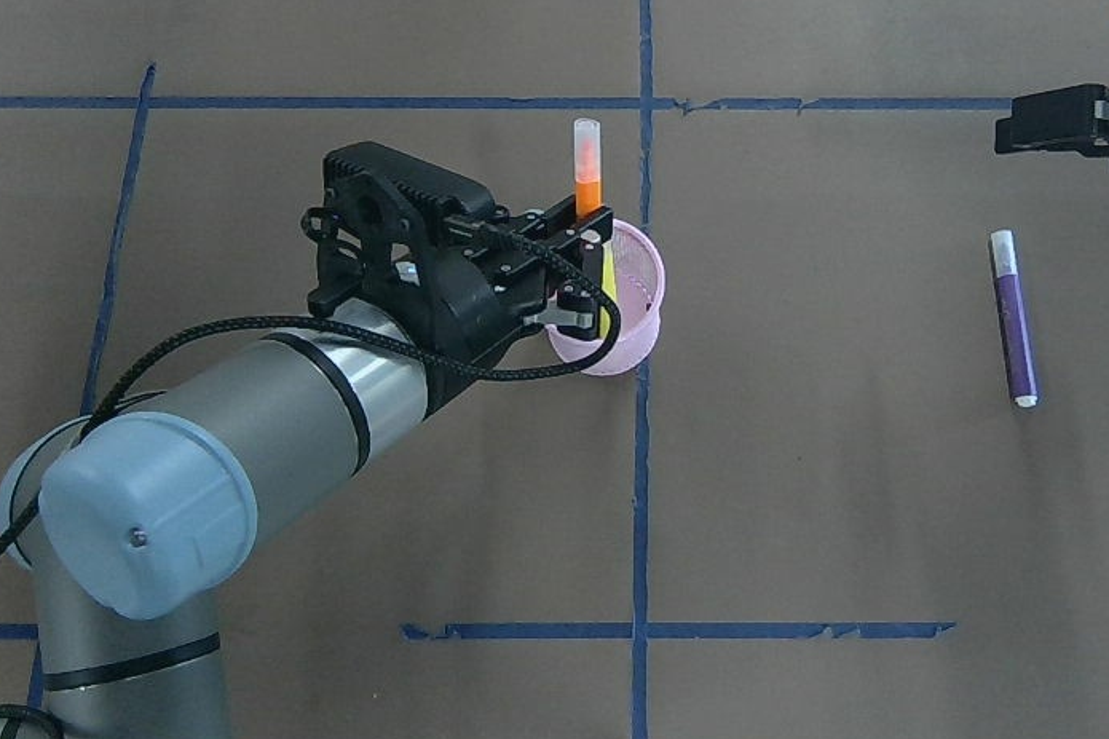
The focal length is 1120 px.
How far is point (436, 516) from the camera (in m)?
0.781
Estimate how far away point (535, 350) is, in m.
0.823
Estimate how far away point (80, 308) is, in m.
0.829
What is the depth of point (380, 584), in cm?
76.6
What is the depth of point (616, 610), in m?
0.762
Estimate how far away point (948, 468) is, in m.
0.795
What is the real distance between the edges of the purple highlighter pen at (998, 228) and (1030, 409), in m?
0.138
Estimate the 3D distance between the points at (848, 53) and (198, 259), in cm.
53.6
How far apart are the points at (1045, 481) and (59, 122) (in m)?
0.804
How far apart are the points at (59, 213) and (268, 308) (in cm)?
18.7
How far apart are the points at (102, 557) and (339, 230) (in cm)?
16.6
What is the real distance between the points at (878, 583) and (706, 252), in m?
0.269
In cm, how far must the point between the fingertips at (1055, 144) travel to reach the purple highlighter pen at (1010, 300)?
16.8
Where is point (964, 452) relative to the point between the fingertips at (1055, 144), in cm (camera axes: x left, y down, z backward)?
3.1, 21.3, -9.8
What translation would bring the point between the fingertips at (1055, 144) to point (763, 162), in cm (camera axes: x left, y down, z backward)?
16.8, -0.1, -18.6
